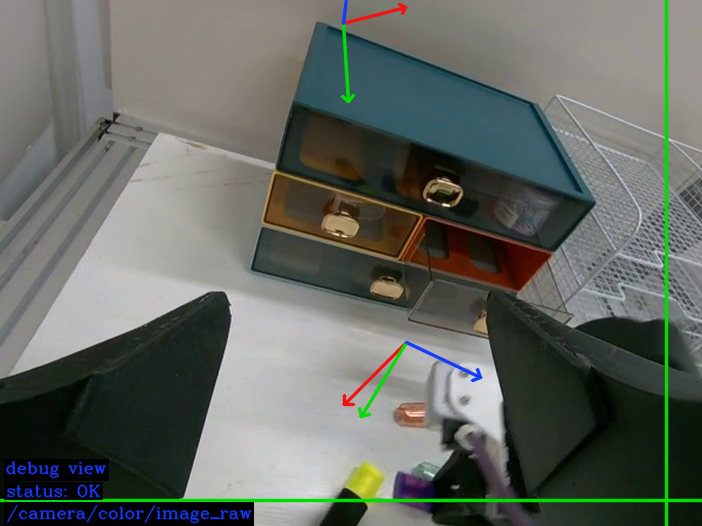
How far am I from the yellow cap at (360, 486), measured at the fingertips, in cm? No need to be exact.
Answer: Approx. 32 cm
